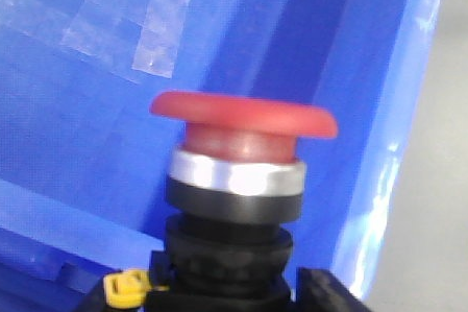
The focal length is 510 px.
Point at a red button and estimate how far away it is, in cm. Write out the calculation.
Pixel: (228, 128)
Edges: (239, 161), (245, 98)
Apparent size = √((245 - 239)² + (161 - 98)²) = 63 px
True size ≈ 1.2 cm
Distance from the camera = focal length × true size / apparent size = 510 × 1.2 / 63 = 9.7 cm
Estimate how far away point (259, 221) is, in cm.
9.9
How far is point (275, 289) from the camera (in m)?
0.11
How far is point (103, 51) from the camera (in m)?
0.38
